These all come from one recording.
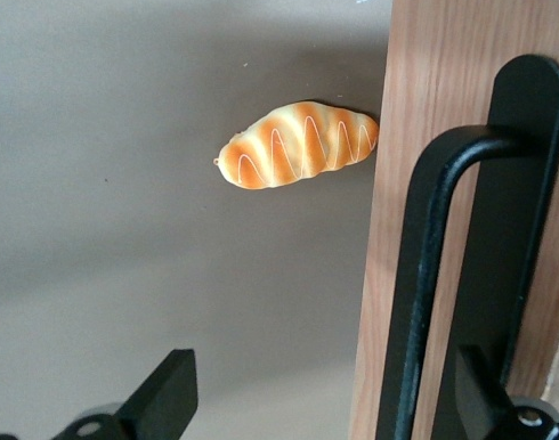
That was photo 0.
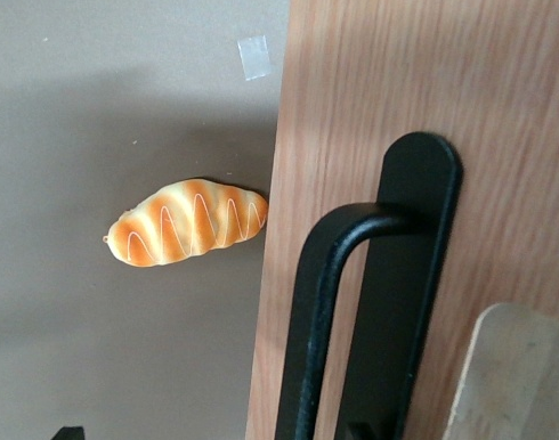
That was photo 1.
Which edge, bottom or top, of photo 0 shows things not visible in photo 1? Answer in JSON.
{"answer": "bottom"}
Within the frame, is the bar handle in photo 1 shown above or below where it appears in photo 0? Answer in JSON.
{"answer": "below"}
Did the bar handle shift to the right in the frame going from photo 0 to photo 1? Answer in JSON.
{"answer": "no"}
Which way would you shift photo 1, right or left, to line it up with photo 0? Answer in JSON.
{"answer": "right"}
